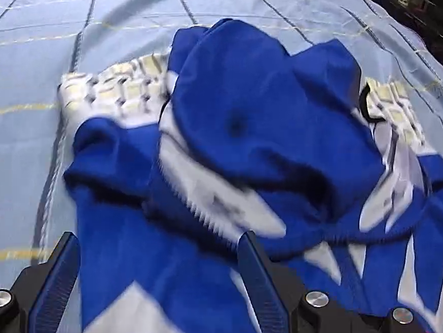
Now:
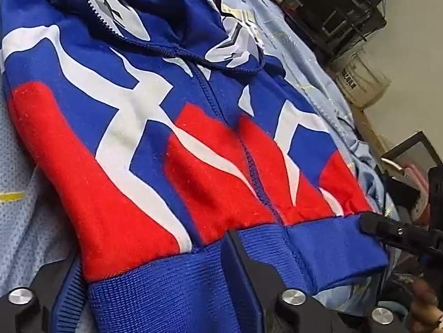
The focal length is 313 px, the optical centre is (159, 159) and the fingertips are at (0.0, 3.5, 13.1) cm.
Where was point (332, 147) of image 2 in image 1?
out of view
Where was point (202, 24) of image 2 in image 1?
[352, 189]
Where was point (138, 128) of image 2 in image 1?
out of view
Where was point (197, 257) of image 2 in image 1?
out of view
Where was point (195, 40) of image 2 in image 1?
[345, 211]
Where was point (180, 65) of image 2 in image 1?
[325, 265]
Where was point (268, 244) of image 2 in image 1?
out of view
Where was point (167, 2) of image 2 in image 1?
[299, 176]
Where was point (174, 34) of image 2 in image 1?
[315, 213]
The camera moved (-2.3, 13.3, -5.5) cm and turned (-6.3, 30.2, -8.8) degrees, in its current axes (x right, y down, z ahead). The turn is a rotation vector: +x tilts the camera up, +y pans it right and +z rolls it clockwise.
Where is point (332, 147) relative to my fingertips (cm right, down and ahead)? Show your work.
Match in image 1: out of view, so can't triangulate
Estimated depth: about 30.9 cm
Right of the camera: about 19.2 cm
Down from the camera: about -1.3 cm
Offset = (right, down, depth) - fingertips = (19.2, -1.3, 30.9) - (0.0, 3.5, 13.1) = (19.2, -4.8, 17.8) cm
Between the fingers? no
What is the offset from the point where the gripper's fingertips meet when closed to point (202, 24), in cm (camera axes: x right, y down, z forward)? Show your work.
Match in image 1: (352, 189)
Lens distortion: too large to triangulate
Estimated depth: about 27.1 cm
Right of the camera: about 4.0 cm
Down from the camera: about -12.5 cm
Offset = (right, down, depth) - fingertips = (4.0, -12.5, 27.1) - (0.0, 3.5, 13.1) = (4.0, -16.0, 14.0) cm
Between the fingers? no
